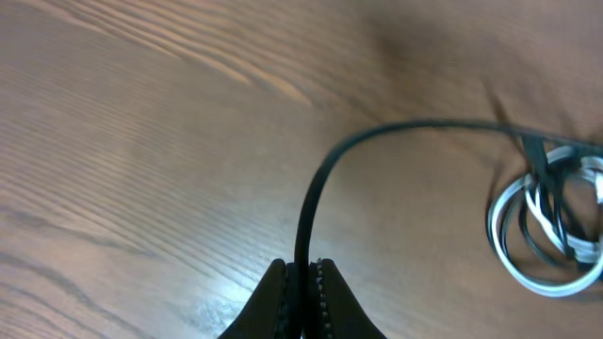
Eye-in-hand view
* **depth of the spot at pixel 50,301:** 280 mm
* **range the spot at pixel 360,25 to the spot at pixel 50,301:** 388 mm
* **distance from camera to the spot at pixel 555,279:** 262 mm
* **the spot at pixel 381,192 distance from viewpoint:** 276 mm
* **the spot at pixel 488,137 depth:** 276 mm
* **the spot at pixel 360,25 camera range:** 291 mm
